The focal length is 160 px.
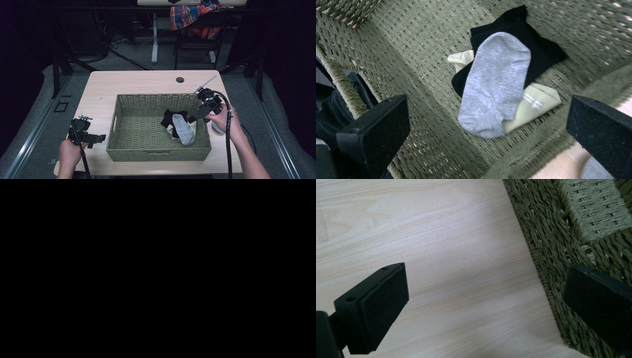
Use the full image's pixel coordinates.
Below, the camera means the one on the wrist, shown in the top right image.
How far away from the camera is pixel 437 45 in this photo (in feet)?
0.938

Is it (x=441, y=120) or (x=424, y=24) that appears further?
(x=424, y=24)

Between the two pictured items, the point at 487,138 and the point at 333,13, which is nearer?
the point at 487,138

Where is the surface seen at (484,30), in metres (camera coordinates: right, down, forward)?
(0.017, -0.091, 0.250)

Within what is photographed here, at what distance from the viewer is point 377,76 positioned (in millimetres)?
266

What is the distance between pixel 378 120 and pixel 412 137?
17.0 centimetres

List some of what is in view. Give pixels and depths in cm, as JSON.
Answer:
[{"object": "black sock", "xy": [540, 45], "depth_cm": 22.8}, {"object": "cream sock", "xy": [535, 101], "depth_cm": 21.7}, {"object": "grey sock", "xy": [495, 85], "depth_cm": 21.7}]

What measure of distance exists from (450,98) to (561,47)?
187 mm

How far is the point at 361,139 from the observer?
0.053 metres

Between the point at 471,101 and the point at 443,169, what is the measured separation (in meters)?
0.100

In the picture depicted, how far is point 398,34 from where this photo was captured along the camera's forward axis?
309mm

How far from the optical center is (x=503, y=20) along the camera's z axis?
24.6cm

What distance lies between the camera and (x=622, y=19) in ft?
0.476

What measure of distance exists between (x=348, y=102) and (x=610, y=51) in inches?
11.65

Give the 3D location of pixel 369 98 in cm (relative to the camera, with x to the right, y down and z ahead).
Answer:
(-20.5, 1.9, 31.7)

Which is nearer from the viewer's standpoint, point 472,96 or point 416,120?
point 472,96

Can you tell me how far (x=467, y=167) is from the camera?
9.84 inches

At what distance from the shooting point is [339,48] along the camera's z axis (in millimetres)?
240
